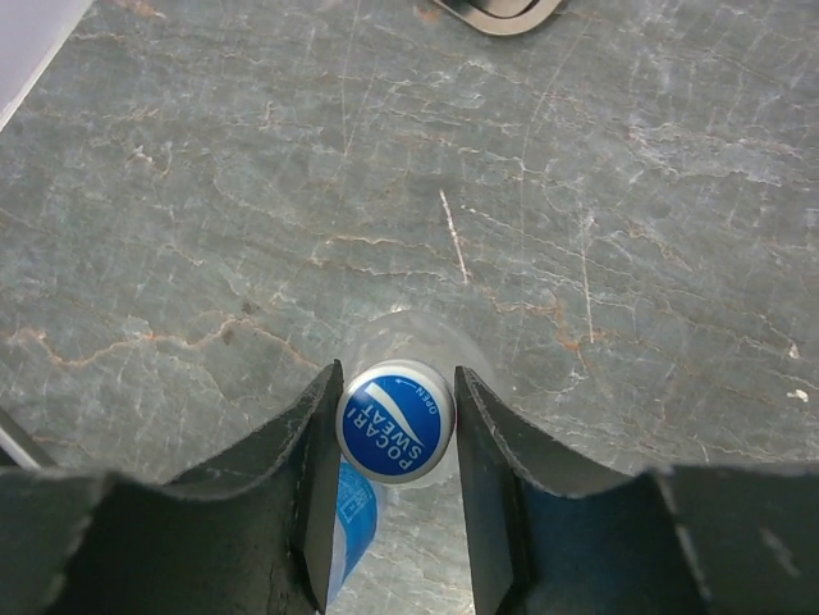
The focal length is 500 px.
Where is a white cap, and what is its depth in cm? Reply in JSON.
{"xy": [397, 409], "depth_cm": 12.6}
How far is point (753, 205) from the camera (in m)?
0.311
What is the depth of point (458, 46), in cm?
35.8
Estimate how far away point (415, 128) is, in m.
0.356
